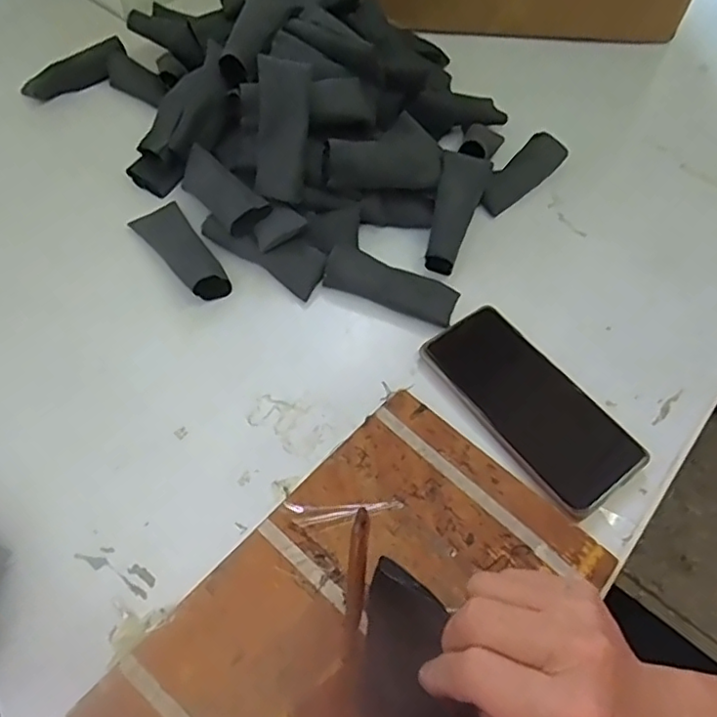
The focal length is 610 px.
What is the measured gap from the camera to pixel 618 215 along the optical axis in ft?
1.834

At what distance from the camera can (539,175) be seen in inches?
22.17

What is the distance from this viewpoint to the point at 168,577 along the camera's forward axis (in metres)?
0.367

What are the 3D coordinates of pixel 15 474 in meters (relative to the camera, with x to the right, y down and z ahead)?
(-0.217, 0.073, 0.387)

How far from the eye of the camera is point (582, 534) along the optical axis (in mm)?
387

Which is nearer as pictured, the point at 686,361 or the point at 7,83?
the point at 686,361

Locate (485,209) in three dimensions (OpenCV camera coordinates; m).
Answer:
(0.113, -0.133, 0.549)

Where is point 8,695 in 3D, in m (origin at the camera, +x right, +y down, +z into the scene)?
(-0.188, 0.181, 0.329)

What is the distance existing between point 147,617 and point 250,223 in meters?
0.288

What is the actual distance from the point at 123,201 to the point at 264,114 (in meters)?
0.149

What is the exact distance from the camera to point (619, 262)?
0.535 metres

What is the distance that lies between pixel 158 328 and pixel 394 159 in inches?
9.18

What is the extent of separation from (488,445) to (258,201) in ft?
0.836

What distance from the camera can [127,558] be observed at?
0.373 meters

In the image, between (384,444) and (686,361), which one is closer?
(384,444)

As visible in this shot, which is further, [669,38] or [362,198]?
[669,38]

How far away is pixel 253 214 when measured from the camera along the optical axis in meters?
0.480

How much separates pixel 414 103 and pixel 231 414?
1.104ft

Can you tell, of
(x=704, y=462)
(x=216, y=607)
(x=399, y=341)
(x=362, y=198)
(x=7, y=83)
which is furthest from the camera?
(x=704, y=462)

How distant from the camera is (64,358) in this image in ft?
1.437

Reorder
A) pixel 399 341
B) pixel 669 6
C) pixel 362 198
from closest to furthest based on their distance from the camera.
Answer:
1. pixel 399 341
2. pixel 362 198
3. pixel 669 6

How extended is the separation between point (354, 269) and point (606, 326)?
209 mm

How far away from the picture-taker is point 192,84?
51.9cm
